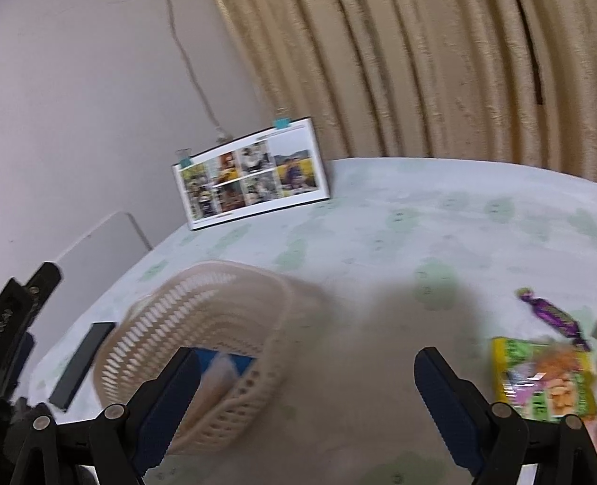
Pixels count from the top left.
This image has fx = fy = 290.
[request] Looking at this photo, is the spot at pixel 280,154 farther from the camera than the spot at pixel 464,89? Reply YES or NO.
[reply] NO
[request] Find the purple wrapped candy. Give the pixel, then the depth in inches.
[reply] 553,316, 6.4 inches
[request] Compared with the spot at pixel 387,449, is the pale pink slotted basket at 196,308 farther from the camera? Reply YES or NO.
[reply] YES
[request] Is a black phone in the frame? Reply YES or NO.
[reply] YES
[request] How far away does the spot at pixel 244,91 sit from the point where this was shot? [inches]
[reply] 43.8 inches
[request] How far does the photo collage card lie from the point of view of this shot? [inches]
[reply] 19.6 inches
